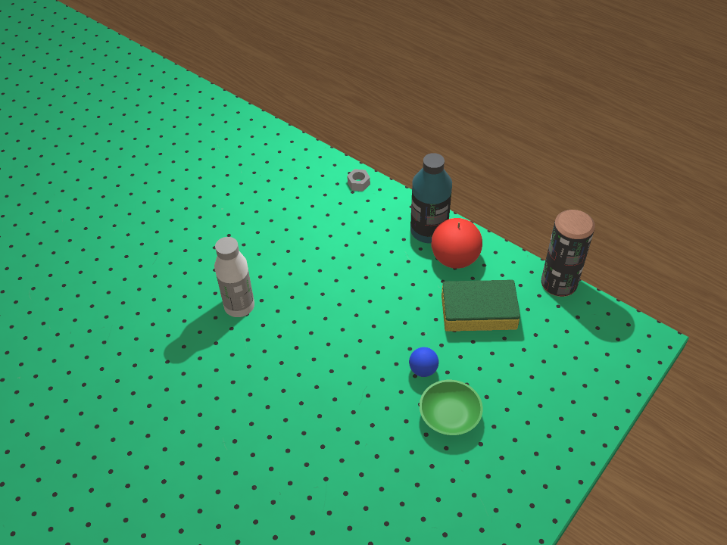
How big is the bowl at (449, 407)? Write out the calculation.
Physical size ≈ 8.0 cm
Opposite edges: (419, 407), (482, 407)
Apparent size = 482 - 419 = 63 px
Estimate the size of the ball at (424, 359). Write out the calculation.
Physical size ≈ 3.8 cm
Opposite edges: (424, 347), (424, 376)
Apparent size = 376 - 347 = 29 px
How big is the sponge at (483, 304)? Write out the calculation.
Physical size ≈ 10.5 cm
Opposite edges: (442, 306), (518, 304)
Apparent size = √((518 - 442)² + (306 - 304)²) = 76 px
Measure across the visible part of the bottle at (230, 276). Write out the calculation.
Physical size ≈ 4.3 cm
Opposite edges: (217, 280), (248, 273)
Apparent size = √((248 - 217)² + (280 - 273)²) = 32 px
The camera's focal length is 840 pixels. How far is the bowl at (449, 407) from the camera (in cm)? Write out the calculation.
Depth = focal length · physical size / apparent size = 840 · 8.0 / 63 = 106.7 cm
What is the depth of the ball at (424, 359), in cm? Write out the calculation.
Depth = focal length · physical size / apparent size = 840 · 3.8 / 29 = 110.1 cm
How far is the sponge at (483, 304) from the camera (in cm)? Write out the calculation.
Depth = focal length · physical size / apparent size = 840 · 10.5 / 76 = 116.1 cm
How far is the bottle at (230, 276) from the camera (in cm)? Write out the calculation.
Depth = focal length · physical size / apparent size = 840 · 4.3 / 32 = 112.9 cm
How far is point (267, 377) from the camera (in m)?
1.14
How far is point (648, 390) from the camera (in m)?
1.12
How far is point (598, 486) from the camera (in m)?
1.86
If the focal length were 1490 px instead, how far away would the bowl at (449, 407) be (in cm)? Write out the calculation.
Depth = focal length · physical size / apparent size = 1490 · 8.0 / 63 = 189.2 cm
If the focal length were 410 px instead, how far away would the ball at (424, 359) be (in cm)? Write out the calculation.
Depth = focal length · physical size / apparent size = 410 · 3.8 / 29 = 53.7 cm
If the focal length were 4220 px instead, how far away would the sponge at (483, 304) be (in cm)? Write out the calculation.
Depth = focal length · physical size / apparent size = 4220 · 10.5 / 76 = 583.0 cm
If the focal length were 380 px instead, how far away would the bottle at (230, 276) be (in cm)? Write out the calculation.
Depth = focal length · physical size / apparent size = 380 · 4.3 / 32 = 51.1 cm
